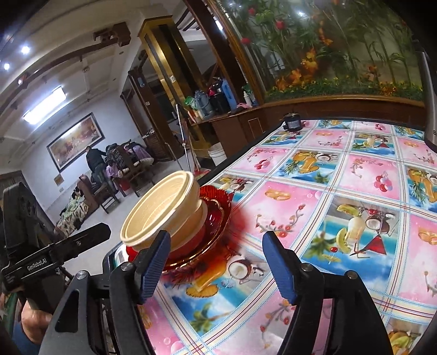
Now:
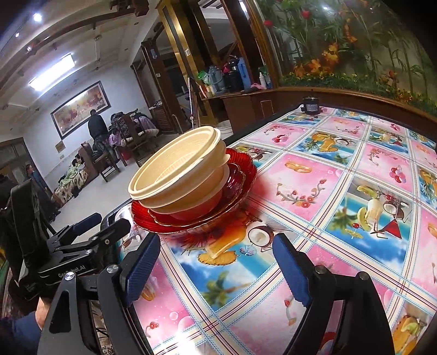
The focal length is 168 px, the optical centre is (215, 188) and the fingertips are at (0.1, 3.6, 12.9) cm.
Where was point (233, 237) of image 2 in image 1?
[216, 271]
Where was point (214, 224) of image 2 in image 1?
[199, 260]
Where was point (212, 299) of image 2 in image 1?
[198, 327]
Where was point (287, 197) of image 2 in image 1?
[265, 229]
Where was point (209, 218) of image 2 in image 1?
[194, 255]
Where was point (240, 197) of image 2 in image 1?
[218, 234]
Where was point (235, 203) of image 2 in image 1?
[213, 242]
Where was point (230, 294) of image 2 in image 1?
[214, 322]
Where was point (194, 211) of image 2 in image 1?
[180, 250]
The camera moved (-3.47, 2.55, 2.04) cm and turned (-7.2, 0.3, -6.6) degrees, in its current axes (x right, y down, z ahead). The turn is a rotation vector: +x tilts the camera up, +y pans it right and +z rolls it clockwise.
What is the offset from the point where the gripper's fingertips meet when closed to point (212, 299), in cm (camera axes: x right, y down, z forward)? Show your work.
In image 1: (198, 327)
Lens distortion: too large to triangulate
Estimated depth: about 14.3 cm
Right of the camera: about -0.3 cm
Down from the camera: about 11.3 cm
Offset = (right, down, depth) - fingertips = (-0.3, 11.3, 14.3) - (0.1, 3.6, 12.9) = (-0.4, 7.7, 1.4) cm
Would the fingertips close on that exact spot? no
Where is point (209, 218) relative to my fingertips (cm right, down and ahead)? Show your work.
In image 1: (194, 255)
Lens distortion: too large to triangulate
Estimated depth: about 19.8 cm
Right of the camera = (x - centre x) * depth / focal length = (209 - 215) * 19.8 / 168 = -0.7 cm
Down from the camera = (y - centre y) * depth / focal length = (218 - 188) * 19.8 / 168 = 3.5 cm
Offset = (right, down, depth) - fingertips = (-0.7, 3.5, 19.8) - (0.1, 3.6, 12.9) = (-0.8, -0.1, 6.9) cm
Would the fingertips close on that exact spot? no
